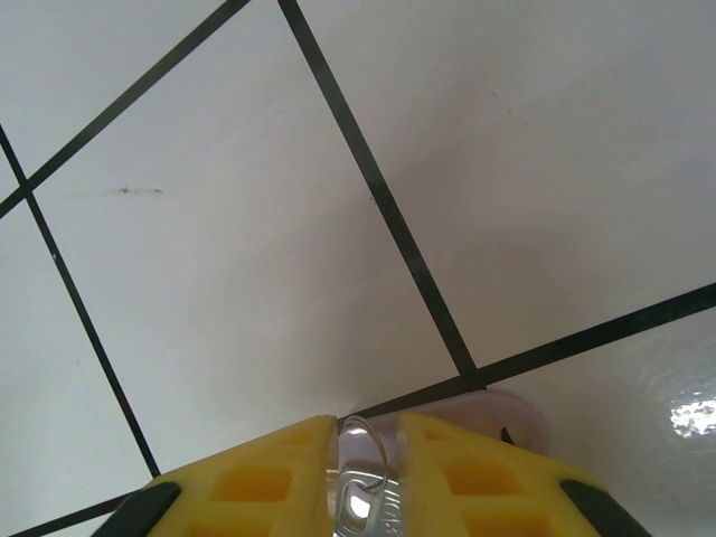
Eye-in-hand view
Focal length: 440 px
So how far is the key at (361, 448) from the point at (119, 163)? Answer in a sentence.

The estimated distance from the point at (119, 163) to the key at (361, 448) is 0.099m.

Looking at this photo, what's the depth of the key at (361, 448)? Answer in a sentence.

The camera's distance to the key at (361, 448) comes out to 0.105m.

Say the depth of the point at (402, 104). Tell me briefly.

From the lens, the point at (402, 104) is about 0.091m away.

Based on this photo, what's the distance between the point at (289, 214) and the point at (402, 104)? Answer in a sentence.

The point at (402, 104) lies at a distance from the point at (289, 214) of about 0.035m.

Judging by depth only, is the point at (119, 163) nearer to the viewer than the point at (424, 370)?

No

Judging from the image, how far is the point at (424, 370) from the point at (449, 273)? Answer in a sentence.

The actual distance between the point at (424, 370) and the point at (449, 273) is close to 0.022m.

how far behind the point at (693, 216), depth-wise, is the point at (289, 214)? Answer in a sentence.

The depth offset of the point at (289, 214) relative to the point at (693, 216) is 0.027m.

